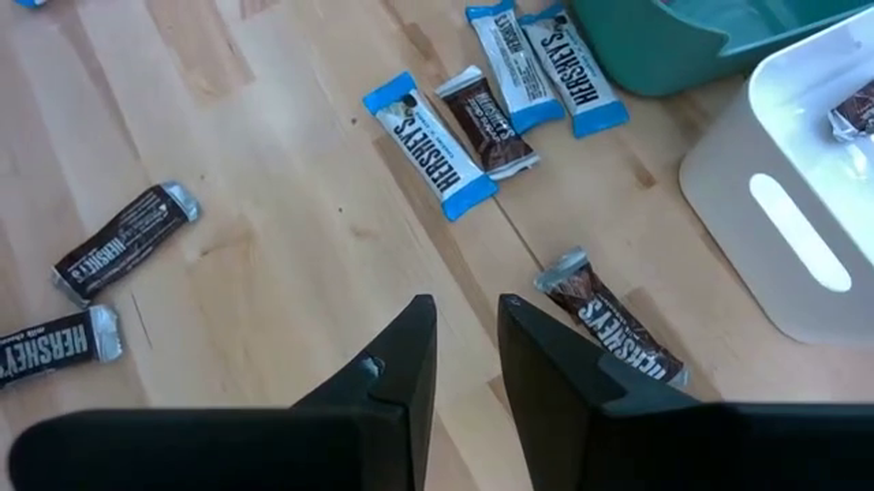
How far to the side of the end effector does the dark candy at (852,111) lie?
21.9 cm right, more or less.
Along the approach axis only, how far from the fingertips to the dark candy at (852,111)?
Close to 15.9 cm.
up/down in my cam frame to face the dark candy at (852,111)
Up.
